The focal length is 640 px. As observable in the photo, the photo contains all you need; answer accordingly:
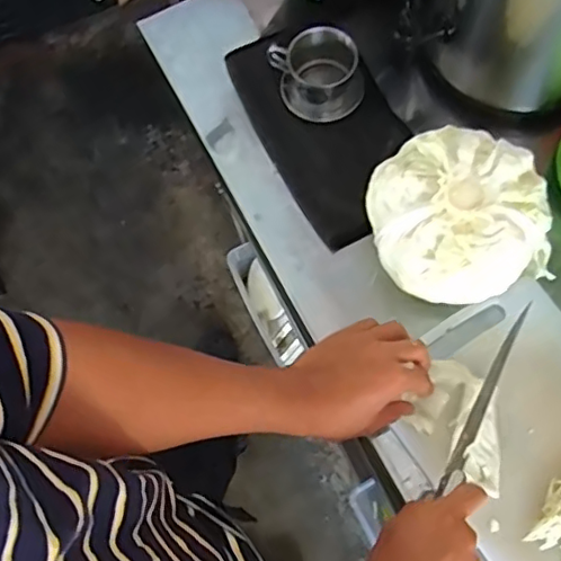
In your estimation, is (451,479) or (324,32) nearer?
(451,479)

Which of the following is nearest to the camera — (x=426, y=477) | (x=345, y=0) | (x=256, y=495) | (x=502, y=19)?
(x=426, y=477)

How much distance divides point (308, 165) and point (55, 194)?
1088mm

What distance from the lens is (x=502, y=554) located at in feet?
1.79

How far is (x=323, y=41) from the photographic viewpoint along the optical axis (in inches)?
28.07

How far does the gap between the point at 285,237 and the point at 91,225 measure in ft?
3.29

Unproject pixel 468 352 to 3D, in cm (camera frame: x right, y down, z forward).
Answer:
(18.5, 7.1, 62.0)

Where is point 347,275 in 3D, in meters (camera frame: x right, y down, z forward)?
(0.070, -0.004, 0.664)

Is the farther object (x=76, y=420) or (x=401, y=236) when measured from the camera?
(x=401, y=236)

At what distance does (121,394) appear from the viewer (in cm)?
39.1

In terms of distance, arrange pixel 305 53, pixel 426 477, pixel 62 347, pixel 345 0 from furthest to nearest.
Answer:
pixel 345 0, pixel 305 53, pixel 426 477, pixel 62 347

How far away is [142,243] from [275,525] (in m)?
0.72

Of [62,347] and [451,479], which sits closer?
[62,347]

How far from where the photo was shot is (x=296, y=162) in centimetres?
71.1

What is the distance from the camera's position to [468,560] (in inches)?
18.79

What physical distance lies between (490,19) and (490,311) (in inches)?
11.65

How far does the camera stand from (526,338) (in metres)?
0.62

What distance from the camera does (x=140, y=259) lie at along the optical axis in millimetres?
1534

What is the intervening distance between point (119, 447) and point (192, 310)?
109.3 cm

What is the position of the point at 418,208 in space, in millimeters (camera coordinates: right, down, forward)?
(128, -65, 591)

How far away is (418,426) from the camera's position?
59.7cm

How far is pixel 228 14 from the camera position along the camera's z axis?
30.93 inches

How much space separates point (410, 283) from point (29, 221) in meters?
1.24
